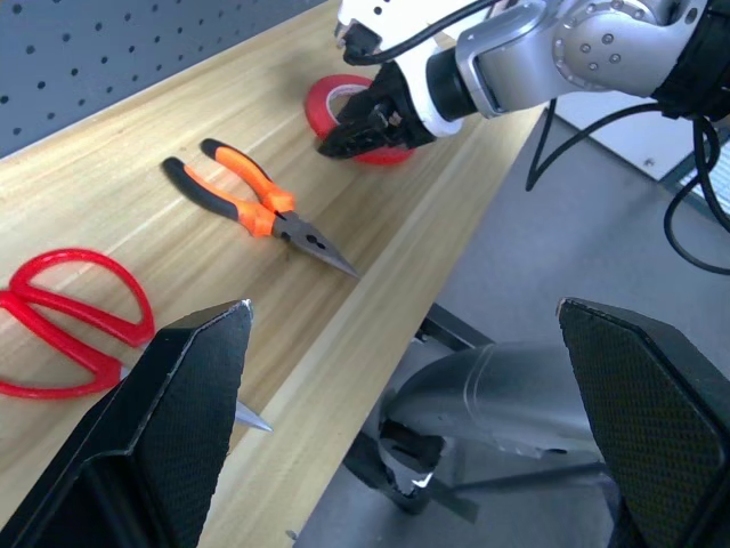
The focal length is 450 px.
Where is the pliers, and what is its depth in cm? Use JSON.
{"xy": [272, 217], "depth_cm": 31.6}
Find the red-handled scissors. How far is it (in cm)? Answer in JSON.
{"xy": [105, 364], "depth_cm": 23.6}
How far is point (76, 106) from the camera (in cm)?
31.2
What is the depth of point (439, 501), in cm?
88.6
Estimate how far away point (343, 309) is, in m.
0.318
